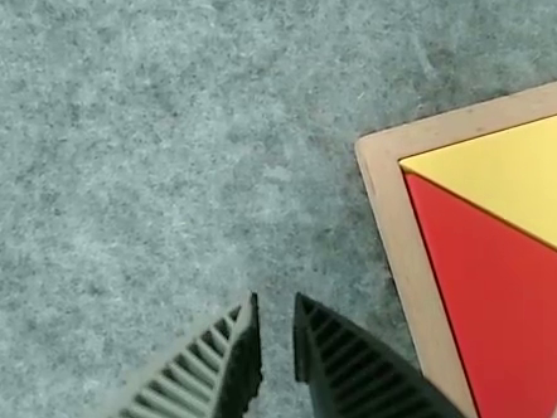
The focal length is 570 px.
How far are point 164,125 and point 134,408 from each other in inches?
4.22

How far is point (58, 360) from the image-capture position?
17.0cm

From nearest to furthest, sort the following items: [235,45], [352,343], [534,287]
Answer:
[352,343] < [534,287] < [235,45]

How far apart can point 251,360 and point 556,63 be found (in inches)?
5.34

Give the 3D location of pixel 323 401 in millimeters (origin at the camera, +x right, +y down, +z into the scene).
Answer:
(8, 34, 99)

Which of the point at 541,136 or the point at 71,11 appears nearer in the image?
the point at 541,136

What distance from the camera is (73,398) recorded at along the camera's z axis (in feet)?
0.55

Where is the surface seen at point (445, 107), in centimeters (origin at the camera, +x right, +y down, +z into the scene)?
(5.2, -3.2, 17.7)

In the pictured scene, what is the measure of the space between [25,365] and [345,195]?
107mm

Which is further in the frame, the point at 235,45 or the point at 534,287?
the point at 235,45

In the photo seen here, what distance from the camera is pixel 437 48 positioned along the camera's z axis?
0.18 m

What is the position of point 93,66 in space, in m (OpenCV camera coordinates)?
(-0.057, -0.044, 0.186)

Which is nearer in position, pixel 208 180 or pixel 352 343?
pixel 352 343

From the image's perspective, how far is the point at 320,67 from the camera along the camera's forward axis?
0.596ft

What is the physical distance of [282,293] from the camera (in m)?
0.17

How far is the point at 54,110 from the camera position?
184 mm

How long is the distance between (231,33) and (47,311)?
0.10m

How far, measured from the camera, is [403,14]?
0.602ft

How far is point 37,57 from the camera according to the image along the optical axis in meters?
0.19

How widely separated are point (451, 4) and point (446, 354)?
110 mm

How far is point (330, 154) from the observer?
0.18 m

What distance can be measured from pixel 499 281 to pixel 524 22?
0.09 m

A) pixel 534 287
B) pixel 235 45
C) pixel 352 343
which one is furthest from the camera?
pixel 235 45
